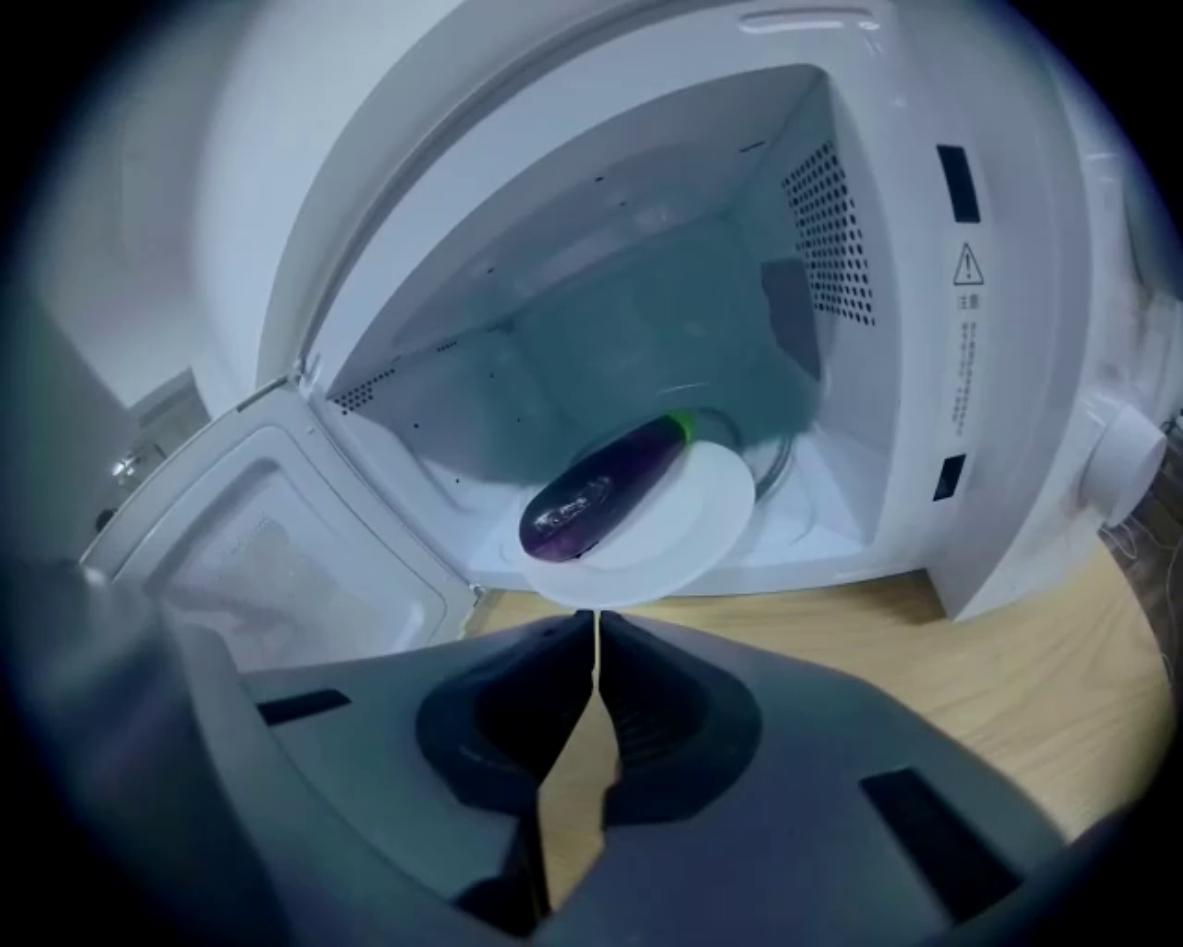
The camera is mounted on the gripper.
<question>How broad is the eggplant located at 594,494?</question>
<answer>Best guess: 41 mm.</answer>
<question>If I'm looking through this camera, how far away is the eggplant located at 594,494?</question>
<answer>Around 158 mm.</answer>
